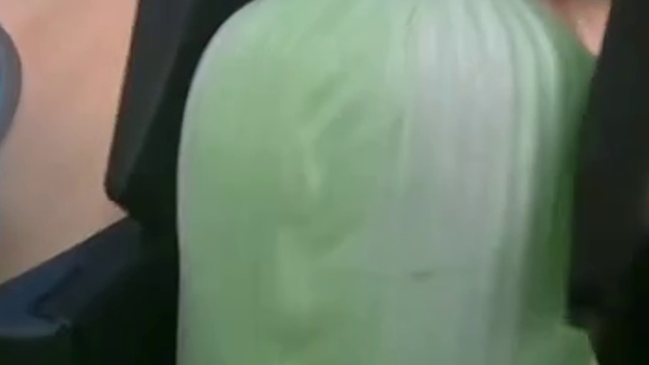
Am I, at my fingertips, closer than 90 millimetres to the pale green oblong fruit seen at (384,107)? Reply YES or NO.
YES
